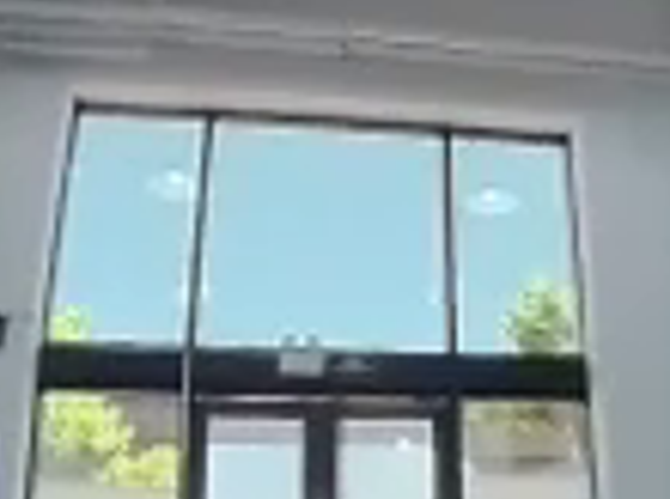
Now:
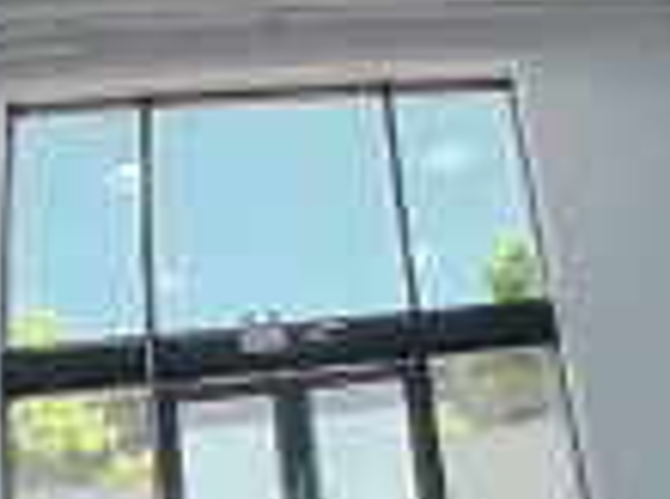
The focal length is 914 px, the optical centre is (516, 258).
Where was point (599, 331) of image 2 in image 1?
[630, 393]
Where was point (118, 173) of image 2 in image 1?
[172, 181]
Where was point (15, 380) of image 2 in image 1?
[49, 373]
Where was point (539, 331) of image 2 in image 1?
[567, 386]
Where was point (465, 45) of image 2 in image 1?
[529, 98]
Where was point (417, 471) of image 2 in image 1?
out of view
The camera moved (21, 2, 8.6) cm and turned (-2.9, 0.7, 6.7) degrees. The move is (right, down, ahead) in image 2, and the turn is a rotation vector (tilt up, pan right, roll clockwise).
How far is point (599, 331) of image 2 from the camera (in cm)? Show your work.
In image 1: (630, 393)
Lens distortion: small
Corrected for the turn = (630, 393) rotated by (2.9, -0.7, -6.7) degrees = (630, 333)
Shift in x = 630 − 599 = 31 px
Pixels from centre = 630 − 516 = 114 px
Depth = (focal length × move right − pixels from centre × move ahead) / shift = (914 × 21 − 114 × 8.6) / 31 = (19194 − 980.4) / 31 = 18213.6 / 31 = 587.5 cm
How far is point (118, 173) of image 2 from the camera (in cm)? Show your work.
In image 1: (172, 181)
Lens distortion: too large to triangulate
Depth by eye ≈ 563.3 cm
